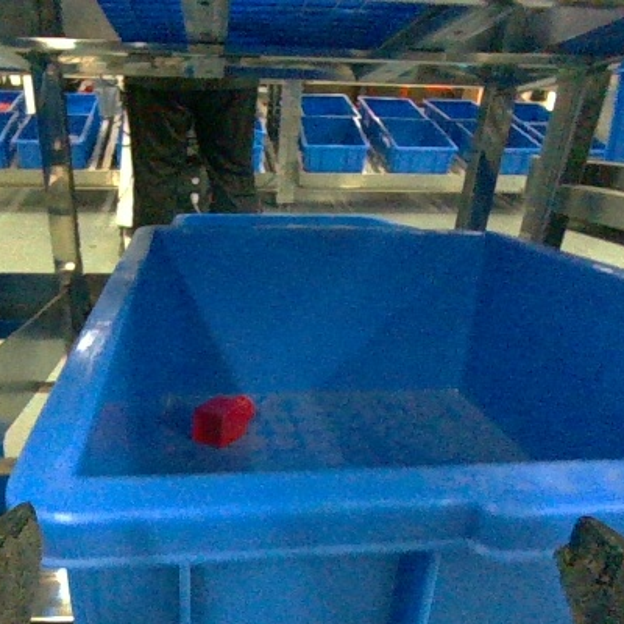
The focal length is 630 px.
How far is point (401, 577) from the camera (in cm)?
17.5
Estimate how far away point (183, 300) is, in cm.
60.6
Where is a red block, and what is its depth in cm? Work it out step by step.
Location: (222, 418)
Edges: (192, 421), (251, 421)
Span in pixels = 251 − 192 = 59 px
Real span ≈ 5.5 cm
Depth = focal length × real span ÷ span in pixels = 630 × 5.5 ÷ 59 = 58.7 cm
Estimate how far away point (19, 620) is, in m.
0.09
